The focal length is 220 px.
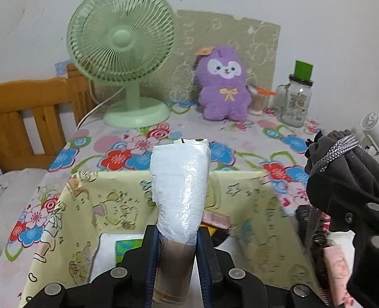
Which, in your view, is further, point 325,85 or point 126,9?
point 325,85

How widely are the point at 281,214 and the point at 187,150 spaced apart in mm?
101

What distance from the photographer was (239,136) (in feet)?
1.601

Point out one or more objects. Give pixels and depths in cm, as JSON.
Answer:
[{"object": "white plastic-wrapped roll", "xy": [181, 191], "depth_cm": 12.0}, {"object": "wooden bed headboard", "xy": [3, 120], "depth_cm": 57.0}, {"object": "yellow cartoon-print fabric bin", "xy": [87, 212], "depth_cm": 20.0}]

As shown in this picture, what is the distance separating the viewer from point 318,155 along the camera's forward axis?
109mm

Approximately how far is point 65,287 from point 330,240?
0.304 m

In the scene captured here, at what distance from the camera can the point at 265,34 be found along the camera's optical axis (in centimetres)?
56.4

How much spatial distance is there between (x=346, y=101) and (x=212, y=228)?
0.840 m

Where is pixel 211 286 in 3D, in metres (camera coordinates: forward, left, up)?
(0.069, -0.009, -0.049)

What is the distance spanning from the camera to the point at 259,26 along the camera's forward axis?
1.808 ft

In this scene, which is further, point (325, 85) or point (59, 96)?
point (325, 85)

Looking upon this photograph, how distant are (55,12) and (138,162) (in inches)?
21.33

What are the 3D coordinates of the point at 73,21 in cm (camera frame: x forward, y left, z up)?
(31.1, 21.1, 25.9)

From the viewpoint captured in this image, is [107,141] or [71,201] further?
[107,141]

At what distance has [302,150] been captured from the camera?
18.14 inches

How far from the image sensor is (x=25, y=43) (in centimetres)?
47.6

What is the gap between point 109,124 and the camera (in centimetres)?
50.4

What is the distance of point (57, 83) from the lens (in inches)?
21.39
